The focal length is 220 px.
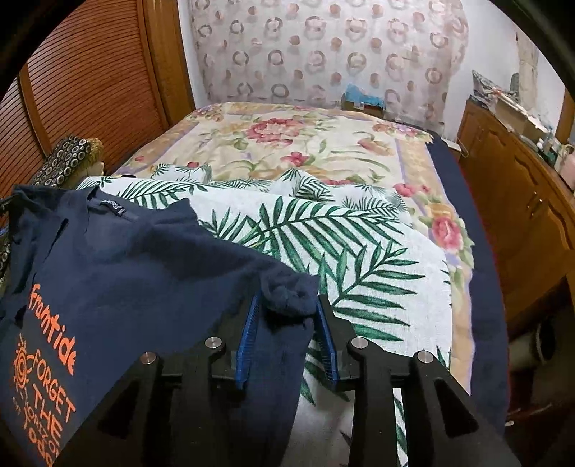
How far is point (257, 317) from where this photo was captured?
9.7cm

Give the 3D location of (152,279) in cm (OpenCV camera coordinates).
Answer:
(-8.8, 2.3, 12.9)

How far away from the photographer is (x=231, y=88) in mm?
1547

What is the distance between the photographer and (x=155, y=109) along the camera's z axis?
0.880 m

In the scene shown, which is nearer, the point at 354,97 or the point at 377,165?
the point at 377,165

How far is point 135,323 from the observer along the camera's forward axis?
10.7 centimetres

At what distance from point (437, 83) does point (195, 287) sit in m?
1.893

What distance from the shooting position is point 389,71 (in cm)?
111.3

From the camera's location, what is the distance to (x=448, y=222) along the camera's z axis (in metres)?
0.405

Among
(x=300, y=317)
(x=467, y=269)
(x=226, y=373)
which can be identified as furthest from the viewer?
(x=467, y=269)

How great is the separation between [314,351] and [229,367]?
0.164 ft

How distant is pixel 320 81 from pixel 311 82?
0.225 ft

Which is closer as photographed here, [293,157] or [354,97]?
[293,157]

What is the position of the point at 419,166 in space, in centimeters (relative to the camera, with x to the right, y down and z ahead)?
(41.9, -24.7, 57.7)

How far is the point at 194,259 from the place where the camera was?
5.14 inches

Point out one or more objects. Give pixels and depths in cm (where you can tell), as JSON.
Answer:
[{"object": "floral bedspread", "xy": [306, 144], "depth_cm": 67.7}, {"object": "white palm-leaf cloth", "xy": [323, 230]}]

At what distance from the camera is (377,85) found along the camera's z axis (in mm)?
1231
